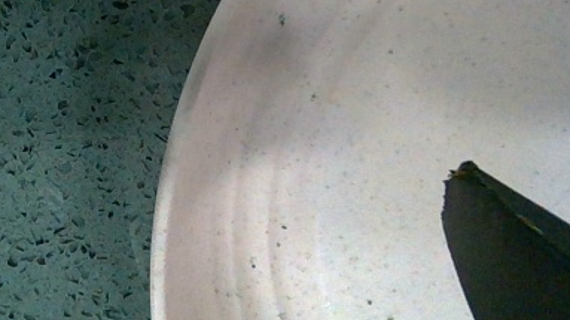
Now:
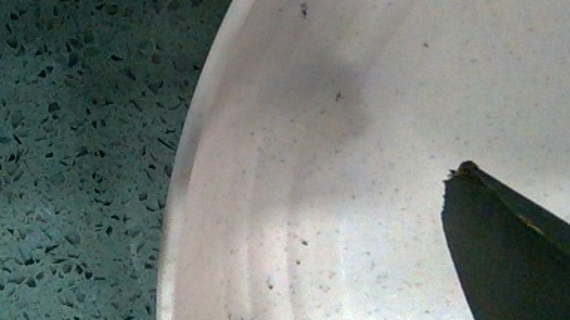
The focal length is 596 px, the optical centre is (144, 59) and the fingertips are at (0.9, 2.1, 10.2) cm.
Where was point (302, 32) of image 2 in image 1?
[280, 39]
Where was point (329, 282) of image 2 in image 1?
[306, 262]
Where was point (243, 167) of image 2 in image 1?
[228, 158]
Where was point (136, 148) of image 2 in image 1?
[135, 141]
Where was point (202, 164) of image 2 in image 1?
[191, 156]
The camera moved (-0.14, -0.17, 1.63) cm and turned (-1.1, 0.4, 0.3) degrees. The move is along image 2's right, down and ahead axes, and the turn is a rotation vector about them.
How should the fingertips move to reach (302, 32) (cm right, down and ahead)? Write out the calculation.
In image 1: (280, 39)
Lens distortion: small
Without the rotation = (280, 39) rotated by (1.1, -0.4, -0.3) degrees = (276, 27)
Parallax in x = 276 - 302 = -26 px
Pixels from centre = 276 - 144 = 132 px
Depth = (focal length · move right - pixels from centre · move ahead) / parallax = (596 · (-0.14) - 132 · 1.63) / (-26) = (-83.44 - 215.16) / (-26) = -298.6 / (-26) = 11.5 cm
Right of the camera = (x - centre x) · depth / focal length = (302 - 144) · 11.5 / 596 = 3.0 cm
Down from the camera = (y - centre y) · depth / focal length = (32 - 59) · 11.5 / 596 = -0.5 cm
Offset = (right, down, depth) - fingertips = (3.0, -0.5, 11.5) - (0.9, 2.1, 10.2) = (2.1, -2.6, 1.3) cm
Between the fingers? no
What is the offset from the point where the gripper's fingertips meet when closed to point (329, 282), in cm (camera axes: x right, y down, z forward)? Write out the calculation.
In image 1: (306, 262)
Lens distortion: small
Without the rotation = (306, 262) rotated by (1.1, -0.4, -0.3) degrees = (302, 248)
Parallax in y = 248 - 282 = -34 px
Pixels from centre = 248 - 59 = 189 px
Depth = (focal length · move down - pixels from centre · move ahead) / parallax = (596 · (-0.17) - 189 · 1.63) / (-34) = (-101.32 - 308.07) / (-34) = -409.39 / (-34) = 12.0 cm
Right of the camera = (x - centre x) · depth / focal length = (329 - 144) · 12.0 / 596 = 3.7 cm
Down from the camera = (y - centre y) · depth / focal length = (282 - 59) · 12.0 / 596 = 4.5 cm
Offset = (right, down, depth) - fingertips = (3.7, 4.5, 12.0) - (0.9, 2.1, 10.2) = (2.8, 2.4, 1.8) cm
Between the fingers? no
